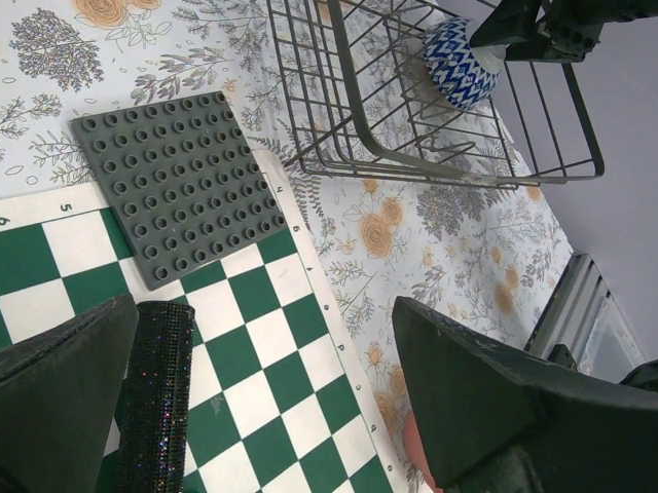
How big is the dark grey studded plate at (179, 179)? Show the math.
Actual size ≈ 12.4 cm
Opposite edges: (145, 105), (218, 258)
Size in the image = √((218 − 145)² + (258 − 105)²) = 170 px
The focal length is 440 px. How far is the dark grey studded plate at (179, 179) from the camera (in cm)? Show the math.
Depth = focal length × actual size ÷ size in the image = 440 × 12.4 ÷ 170 = 32.1 cm
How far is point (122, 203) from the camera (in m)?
0.30
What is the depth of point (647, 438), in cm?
5.0
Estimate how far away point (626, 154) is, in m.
0.61
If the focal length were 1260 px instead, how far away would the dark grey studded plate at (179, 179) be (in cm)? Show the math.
Depth = focal length × actual size ÷ size in the image = 1260 × 12.4 ÷ 170 = 91.9 cm
